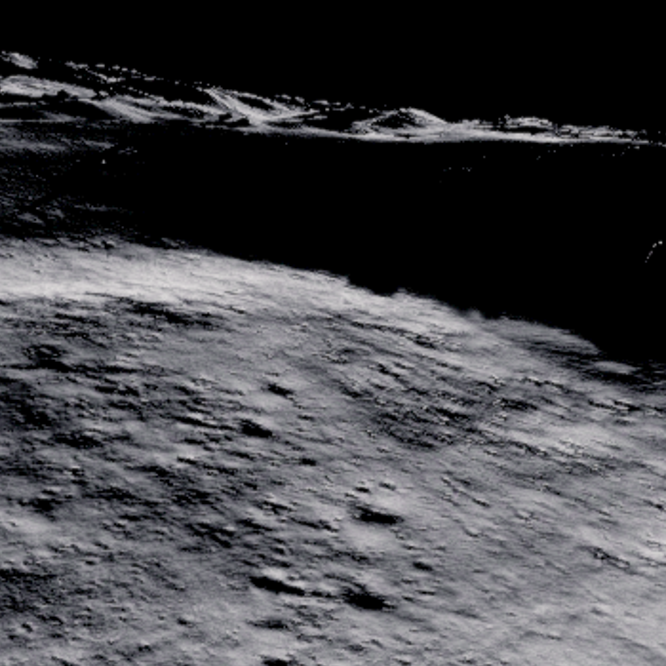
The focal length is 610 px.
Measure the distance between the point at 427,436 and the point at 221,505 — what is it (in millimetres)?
7413

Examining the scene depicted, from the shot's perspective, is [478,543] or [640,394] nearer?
[478,543]

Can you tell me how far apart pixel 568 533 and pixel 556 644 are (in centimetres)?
435

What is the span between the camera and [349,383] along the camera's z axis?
23678 millimetres

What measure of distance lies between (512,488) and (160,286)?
2314cm

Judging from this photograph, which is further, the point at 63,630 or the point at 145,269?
the point at 145,269

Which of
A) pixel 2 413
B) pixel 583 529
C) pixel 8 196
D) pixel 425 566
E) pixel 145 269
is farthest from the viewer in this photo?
pixel 8 196

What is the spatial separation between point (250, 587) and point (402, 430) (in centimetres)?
856

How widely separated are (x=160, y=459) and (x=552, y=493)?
11.8 meters

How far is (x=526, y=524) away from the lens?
633 inches

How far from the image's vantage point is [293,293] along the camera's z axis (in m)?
34.9

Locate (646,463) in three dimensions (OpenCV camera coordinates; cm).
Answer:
(1093, 455, 1962)

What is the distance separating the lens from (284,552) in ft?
48.1

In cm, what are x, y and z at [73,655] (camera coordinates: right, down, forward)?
(-490, 621, 1167)

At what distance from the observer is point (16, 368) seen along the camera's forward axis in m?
23.3

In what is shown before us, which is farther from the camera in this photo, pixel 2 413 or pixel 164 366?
pixel 164 366

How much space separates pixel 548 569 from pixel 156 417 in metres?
13.0

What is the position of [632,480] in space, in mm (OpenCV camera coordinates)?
(9854, 4853, 18467)

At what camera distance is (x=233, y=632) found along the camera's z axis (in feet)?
40.1

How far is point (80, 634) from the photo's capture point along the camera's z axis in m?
12.2

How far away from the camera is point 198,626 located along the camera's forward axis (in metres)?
12.4

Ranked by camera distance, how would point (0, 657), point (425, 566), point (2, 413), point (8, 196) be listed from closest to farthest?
point (0, 657) < point (425, 566) < point (2, 413) < point (8, 196)

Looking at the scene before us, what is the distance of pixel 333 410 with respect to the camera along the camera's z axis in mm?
21581
